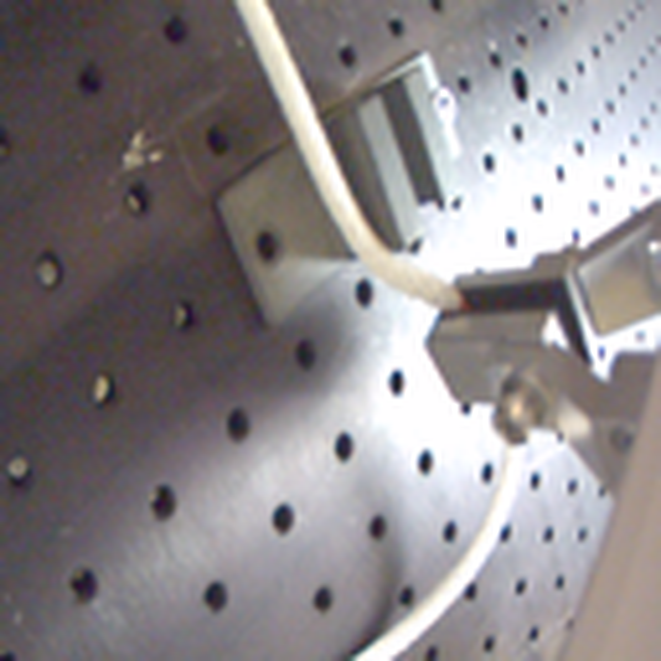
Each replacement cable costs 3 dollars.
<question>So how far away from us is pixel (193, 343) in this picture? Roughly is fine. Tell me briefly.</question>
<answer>Close to 132 mm.</answer>
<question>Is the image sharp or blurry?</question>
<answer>Somewhat blurry</answer>
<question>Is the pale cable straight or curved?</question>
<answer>Curved</answer>
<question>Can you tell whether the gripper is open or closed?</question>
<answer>No, it can't be told</answer>
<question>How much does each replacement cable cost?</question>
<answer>3 dollars</answer>
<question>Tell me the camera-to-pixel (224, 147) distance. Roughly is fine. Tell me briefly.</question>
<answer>It's 137 mm away.</answer>
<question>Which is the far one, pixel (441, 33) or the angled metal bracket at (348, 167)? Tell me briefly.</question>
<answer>That's pixel (441, 33).</answer>
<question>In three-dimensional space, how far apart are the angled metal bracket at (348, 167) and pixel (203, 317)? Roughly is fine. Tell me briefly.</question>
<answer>They're about 46 mm apart.</answer>
